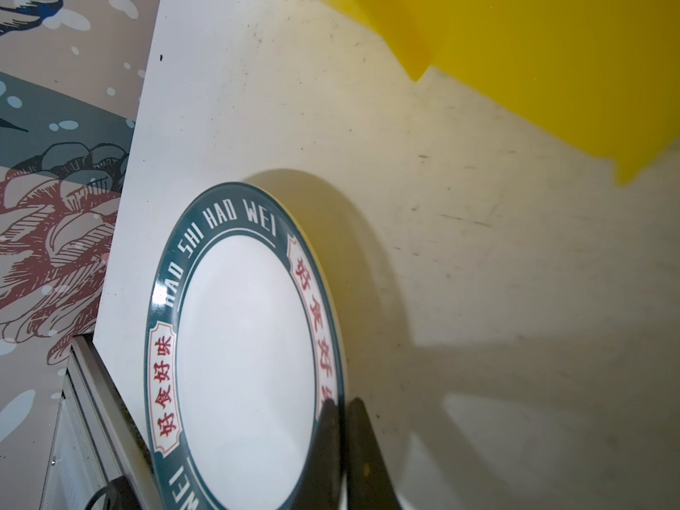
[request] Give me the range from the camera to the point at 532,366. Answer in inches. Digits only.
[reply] 3.3
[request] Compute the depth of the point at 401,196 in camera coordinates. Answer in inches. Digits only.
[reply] 4.4
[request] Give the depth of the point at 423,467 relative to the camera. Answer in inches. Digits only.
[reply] 4.0
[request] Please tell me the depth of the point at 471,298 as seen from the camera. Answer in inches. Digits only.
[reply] 3.7
